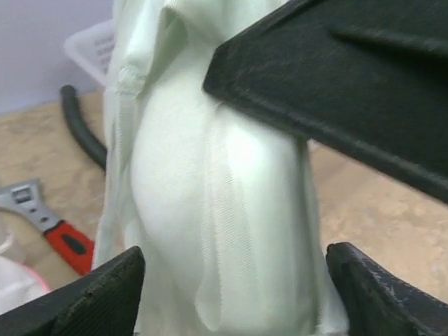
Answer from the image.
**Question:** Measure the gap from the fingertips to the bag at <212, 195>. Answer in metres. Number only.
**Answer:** 0.049

